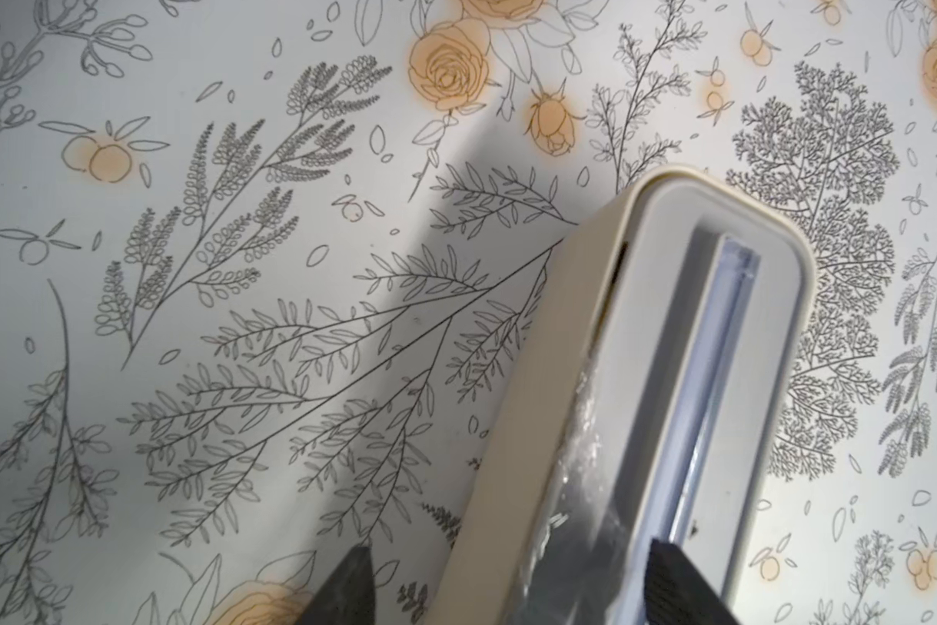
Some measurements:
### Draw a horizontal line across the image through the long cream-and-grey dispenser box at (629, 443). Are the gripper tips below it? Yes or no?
Yes.

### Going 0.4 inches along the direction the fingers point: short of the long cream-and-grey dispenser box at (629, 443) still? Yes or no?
Yes.

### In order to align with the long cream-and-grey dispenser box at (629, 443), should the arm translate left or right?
right

